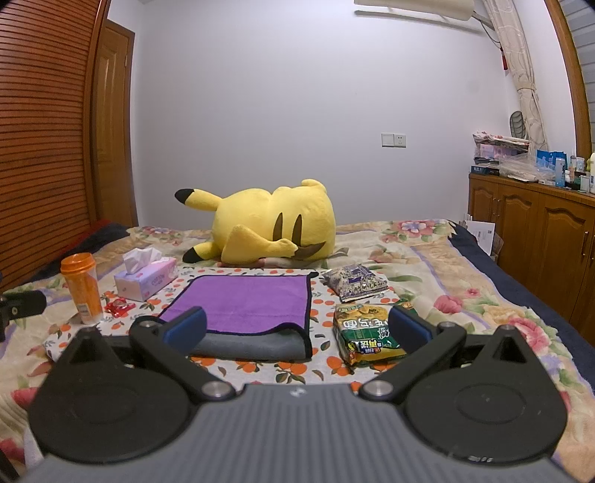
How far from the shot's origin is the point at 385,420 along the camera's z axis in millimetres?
45

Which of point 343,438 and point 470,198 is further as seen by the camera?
point 470,198

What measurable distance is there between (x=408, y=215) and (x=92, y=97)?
2017 mm

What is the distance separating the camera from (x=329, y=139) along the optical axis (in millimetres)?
1752

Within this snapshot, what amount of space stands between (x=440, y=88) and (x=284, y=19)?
123.4 centimetres

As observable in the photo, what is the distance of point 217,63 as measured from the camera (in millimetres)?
1636

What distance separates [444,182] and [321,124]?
3.141ft

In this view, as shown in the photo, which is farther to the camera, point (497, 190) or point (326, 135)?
point (326, 135)

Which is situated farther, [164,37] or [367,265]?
[164,37]

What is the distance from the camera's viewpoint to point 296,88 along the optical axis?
166.4 cm

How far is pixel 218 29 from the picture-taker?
1546 millimetres

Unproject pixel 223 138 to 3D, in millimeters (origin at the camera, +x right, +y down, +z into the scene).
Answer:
(-535, -750, 1801)

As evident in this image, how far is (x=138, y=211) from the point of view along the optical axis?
2015mm

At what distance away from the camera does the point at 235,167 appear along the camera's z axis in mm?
1855

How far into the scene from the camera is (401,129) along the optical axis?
1.677 metres

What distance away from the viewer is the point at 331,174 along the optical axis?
1816 mm

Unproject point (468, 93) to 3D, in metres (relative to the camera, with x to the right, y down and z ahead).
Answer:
(1.246, -1.114, 1.519)

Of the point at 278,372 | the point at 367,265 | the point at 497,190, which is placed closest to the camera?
the point at 278,372

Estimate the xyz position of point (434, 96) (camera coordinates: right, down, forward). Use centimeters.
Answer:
(96.0, -104.4, 157.5)

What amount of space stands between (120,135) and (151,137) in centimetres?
26.4

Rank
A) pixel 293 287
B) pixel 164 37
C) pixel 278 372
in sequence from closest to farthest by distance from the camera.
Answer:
pixel 278 372 → pixel 293 287 → pixel 164 37

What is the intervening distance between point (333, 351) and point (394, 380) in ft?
1.187

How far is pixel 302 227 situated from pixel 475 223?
53.27 inches
